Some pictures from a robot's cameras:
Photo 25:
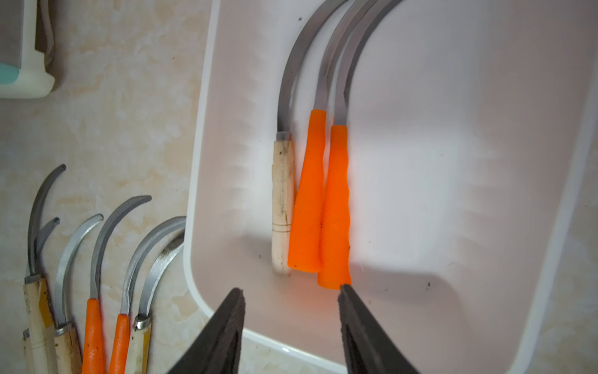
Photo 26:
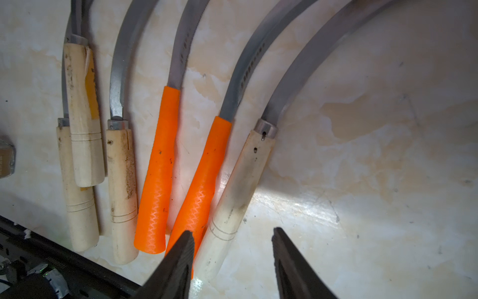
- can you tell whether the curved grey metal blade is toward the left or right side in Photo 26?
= right
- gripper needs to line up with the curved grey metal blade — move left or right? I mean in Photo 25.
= left
